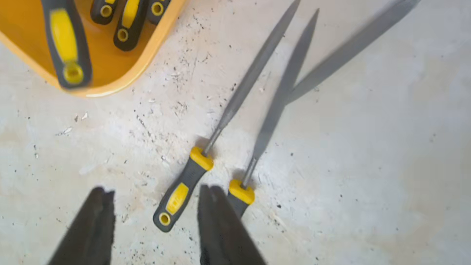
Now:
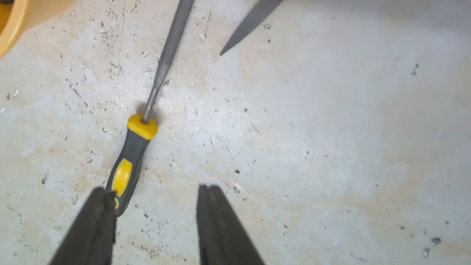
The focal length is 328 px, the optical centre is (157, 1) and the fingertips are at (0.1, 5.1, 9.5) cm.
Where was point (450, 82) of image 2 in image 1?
[460, 151]
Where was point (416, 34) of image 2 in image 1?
[434, 110]
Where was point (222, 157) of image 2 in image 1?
[267, 192]
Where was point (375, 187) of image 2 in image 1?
[395, 231]
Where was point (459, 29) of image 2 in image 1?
[468, 111]
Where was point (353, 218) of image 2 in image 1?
[376, 256]
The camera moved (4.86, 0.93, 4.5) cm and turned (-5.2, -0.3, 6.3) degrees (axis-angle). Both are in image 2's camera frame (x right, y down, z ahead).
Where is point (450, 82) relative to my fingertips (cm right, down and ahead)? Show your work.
Match in image 1: (460, 151)
Lens distortion: small
Corrected for the turn = (460, 151) rotated by (5.2, 0.3, -6.3) degrees = (466, 84)
Shift in x = 466 − 450 = 16 px
Pixels from centre = 466 − 157 = 309 px
Depth = (focal length × move right − pixels from centre × move ahead) / shift = (328 × 4.86 − 309 × 4.5) / 16 = (1594.08 − 1390.5) / 16 = 203.58 / 16 = 12.7 cm
Right of the camera ≈ 11.4 cm
Down from the camera ≈ 2.9 cm
Offset = (right, down, depth) − fingertips = (11.4, 2.9, 12.7) − (0.1, 5.1, 9.5) = (11.3, -2.2, 3.2) cm
Between the fingers? no
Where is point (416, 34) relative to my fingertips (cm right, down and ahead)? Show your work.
Match in image 1: (434, 110)
Lens distortion: small
Corrected for the turn = (434, 110) rotated by (5.2, 0.3, -6.3) degrees = (440, 48)
Shift in x = 440 − 416 = 24 px
Pixels from centre = 440 − 157 = 283 px
Depth = (focal length × move right − pixels from centre × move ahead) / shift = (328 × 4.86 − 283 × 4.5) / 24 = (1594.08 − 1273.5) / 24 = 320.58 / 24 = 13.4 cm
Right of the camera = (x − centre x) × depth / focal length = (416 − 157) × 13.4 / 328 = 10.6 cm
Down from the camera = (y − centre y) × depth / focal length = (34 − 1) × 13.4 / 328 = 1.3 cm
Offset = (right, down, depth) − fingertips = (10.6, 1.3, 13.4) − (0.1, 5.1, 9.5) = (10.5, -3.8, 3.9) cm
Between the fingers? no
